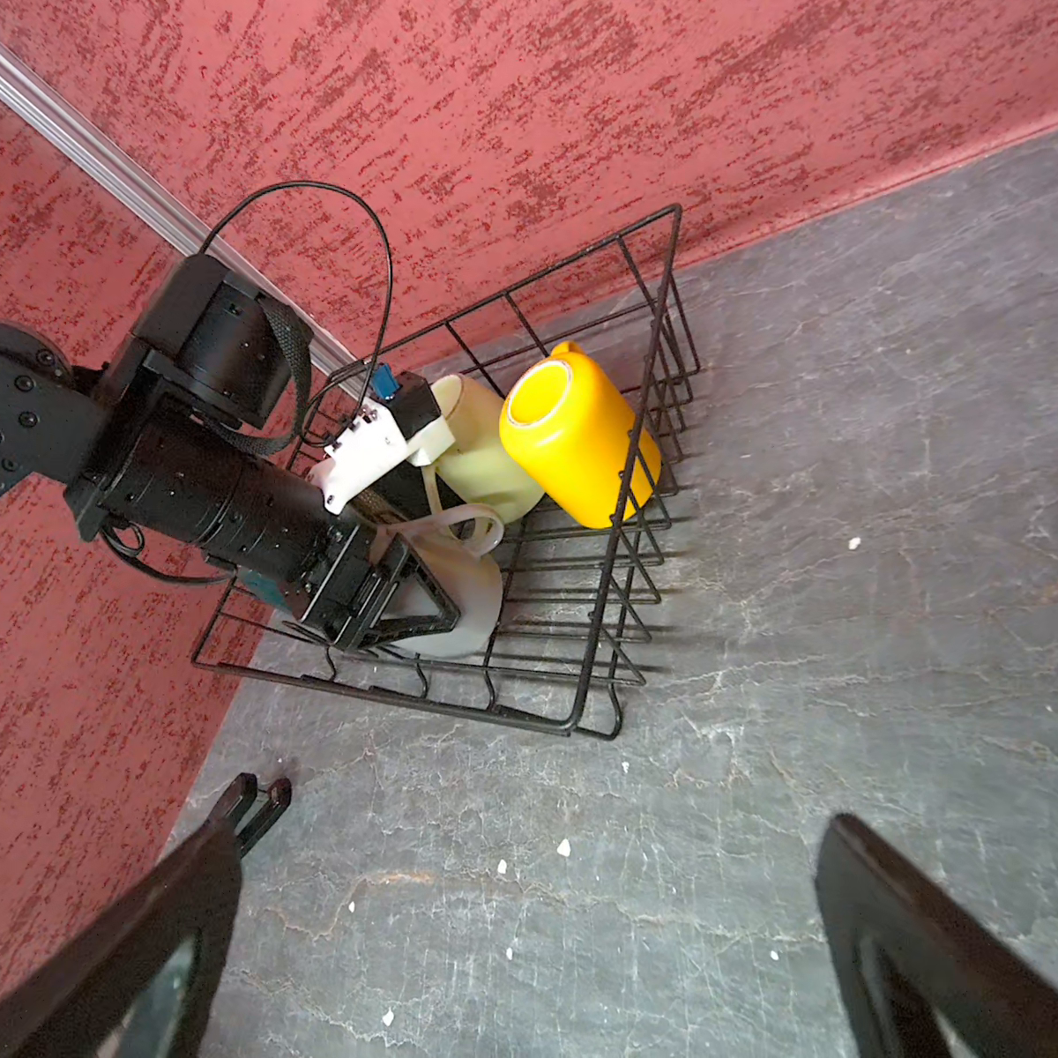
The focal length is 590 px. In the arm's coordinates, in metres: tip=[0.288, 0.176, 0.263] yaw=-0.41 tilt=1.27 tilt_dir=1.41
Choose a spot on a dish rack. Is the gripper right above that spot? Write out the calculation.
Dish rack: pixel (579, 578)
Where the gripper would land: (900, 993)
Error right in the picture ≈ -0.133 m
Error up in the picture ≈ 0.246 m
Picture right, in the arm's axes = (cos(yaw), sin(yaw)) = (cos(-0.41), sin(-0.41)) = (0.917, -0.399)
Picture up, in the arm's axes = (-sin(yaw), cos(yaw)) = (0.399, 0.917)
Move = error right × picture right + error up × picture up = -0.133 × (0.917, -0.399) + 0.246 × (0.399, 0.917) = (-0.024, 0.279) m
Target = tip + move = (0.288, 0.176) + (-0.024, 0.279) = (0.264, 0.455) m
Length of the move = √((-0.024)² + 0.279²) = 0.280 m
Lined up (within 0.02 m)? 0.280 ≥ 0.02, so no
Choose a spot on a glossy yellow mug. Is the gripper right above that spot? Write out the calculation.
Glossy yellow mug: pixel (568, 416)
Where the gripper would land: (900, 993)
Error right in the picture ≈ -0.061 m
Error up in the picture ≈ 0.261 m
Picture right, in the arm's axes = (cos(yaw), sin(yaw)) = (cos(-0.41), sin(-0.41)) = (0.917, -0.399)
Picture up, in the arm's axes = (-sin(yaw), cos(yaw)) = (0.399, 0.917)
Move = error right × picture right + error up × picture up = -0.061 × (0.917, -0.399) + 0.261 × (0.399, 0.917) = (0.048, 0.264) m
Target = tip + move = (0.288, 0.176) + (0.048, 0.264) = (0.336, 0.440) m
Length of the move = √(0.048² + 0.264²) = 0.268 m
Lined up (within 0.02 m)? 0.268 ≥ 0.02, so no
